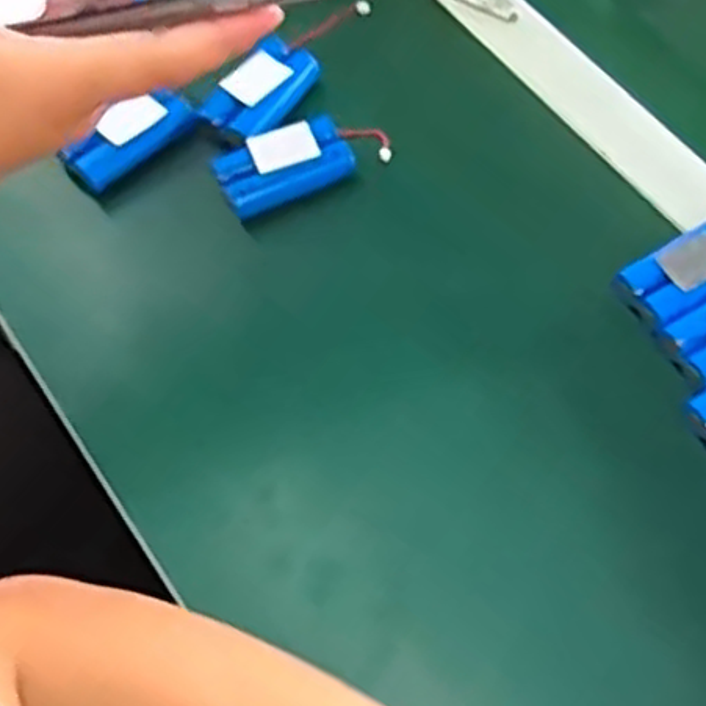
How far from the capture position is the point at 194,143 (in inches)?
20.93

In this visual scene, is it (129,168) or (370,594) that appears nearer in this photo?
(370,594)

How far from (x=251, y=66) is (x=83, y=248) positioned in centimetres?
12.9

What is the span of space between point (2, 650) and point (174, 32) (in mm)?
218

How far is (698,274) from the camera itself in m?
0.44

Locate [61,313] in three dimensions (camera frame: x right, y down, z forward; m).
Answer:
(-0.143, -0.018, 0.507)

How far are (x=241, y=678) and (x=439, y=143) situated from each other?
311 millimetres

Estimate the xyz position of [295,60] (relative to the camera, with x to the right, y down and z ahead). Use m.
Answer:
(-0.029, -0.158, 0.538)

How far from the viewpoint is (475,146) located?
20.58 inches

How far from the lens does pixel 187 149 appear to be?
53.1cm

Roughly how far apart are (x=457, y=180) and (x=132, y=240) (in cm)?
17.4

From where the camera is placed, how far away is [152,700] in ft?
1.08

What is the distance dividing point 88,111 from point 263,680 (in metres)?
0.21

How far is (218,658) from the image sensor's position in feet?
1.12

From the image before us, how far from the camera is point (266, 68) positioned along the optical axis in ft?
1.73

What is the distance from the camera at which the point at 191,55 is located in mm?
347

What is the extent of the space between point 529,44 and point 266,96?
154mm

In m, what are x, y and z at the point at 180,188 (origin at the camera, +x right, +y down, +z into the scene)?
(-0.088, -0.086, 0.528)

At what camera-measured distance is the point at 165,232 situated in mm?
525
